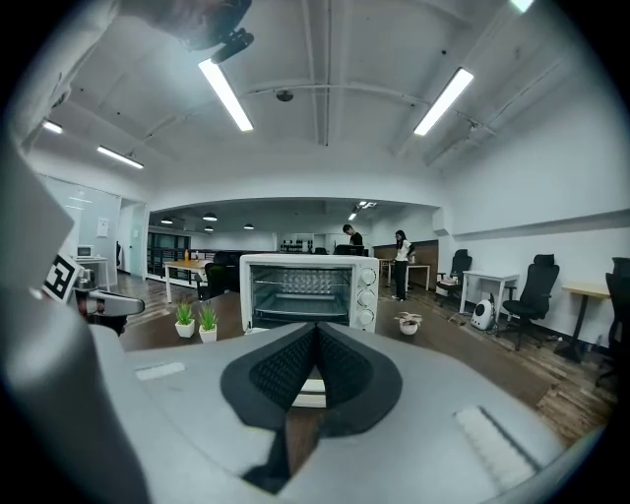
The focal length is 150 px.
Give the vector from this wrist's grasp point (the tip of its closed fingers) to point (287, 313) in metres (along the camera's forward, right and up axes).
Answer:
(0.362, -0.088, -0.161)

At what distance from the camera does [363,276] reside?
408 mm

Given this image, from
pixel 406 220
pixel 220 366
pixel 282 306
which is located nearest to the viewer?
pixel 220 366

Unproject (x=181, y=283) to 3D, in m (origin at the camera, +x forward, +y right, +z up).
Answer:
(3.177, -3.691, -0.945)

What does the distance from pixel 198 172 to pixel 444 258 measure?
6.27 meters

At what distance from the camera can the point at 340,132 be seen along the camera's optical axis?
7.965 ft

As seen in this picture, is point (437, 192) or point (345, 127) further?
point (437, 192)

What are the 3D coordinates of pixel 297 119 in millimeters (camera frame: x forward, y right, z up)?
(2150, -336, 2337)

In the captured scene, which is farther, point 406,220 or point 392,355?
point 406,220

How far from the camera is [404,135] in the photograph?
2133mm

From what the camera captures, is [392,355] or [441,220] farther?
[441,220]

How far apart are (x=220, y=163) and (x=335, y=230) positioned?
11.899 ft

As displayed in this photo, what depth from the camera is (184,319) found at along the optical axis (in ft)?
1.16

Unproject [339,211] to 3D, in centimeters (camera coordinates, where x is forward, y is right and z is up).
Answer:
(456.2, 71.4, 121.2)

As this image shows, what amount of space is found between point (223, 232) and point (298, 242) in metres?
2.50

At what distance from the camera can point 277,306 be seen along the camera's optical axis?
52.4cm

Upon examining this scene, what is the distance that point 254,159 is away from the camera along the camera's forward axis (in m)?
2.80

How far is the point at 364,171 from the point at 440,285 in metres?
2.97

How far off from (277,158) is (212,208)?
3068mm

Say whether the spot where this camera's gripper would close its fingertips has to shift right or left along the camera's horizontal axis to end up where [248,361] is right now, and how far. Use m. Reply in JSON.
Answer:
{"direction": "left", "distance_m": 0.024}

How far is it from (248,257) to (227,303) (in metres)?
0.46

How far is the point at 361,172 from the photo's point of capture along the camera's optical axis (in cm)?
277.2

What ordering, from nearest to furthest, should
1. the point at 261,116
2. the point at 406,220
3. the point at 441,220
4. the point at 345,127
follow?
the point at 261,116, the point at 345,127, the point at 441,220, the point at 406,220

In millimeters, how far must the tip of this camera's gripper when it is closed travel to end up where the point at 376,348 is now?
56

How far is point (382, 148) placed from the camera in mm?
2701

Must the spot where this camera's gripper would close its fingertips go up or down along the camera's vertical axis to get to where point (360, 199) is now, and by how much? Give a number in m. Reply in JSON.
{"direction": "up", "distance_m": 1.070}

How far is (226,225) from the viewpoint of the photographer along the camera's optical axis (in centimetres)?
433.6
